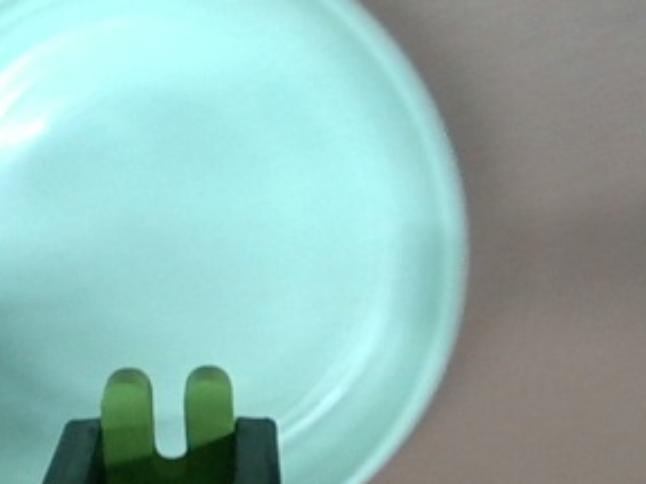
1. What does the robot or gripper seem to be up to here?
Possibly reaching toward a dish
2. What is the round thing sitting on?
The round dish is sitting on a plain brownish surface.
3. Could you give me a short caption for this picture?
A gripper with green fingertips hovers over a shiny pale mint dish.
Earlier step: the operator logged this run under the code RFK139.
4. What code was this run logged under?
RFK139
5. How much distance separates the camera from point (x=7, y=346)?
11.3 inches.
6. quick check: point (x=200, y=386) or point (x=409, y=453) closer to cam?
Point (x=200, y=386).
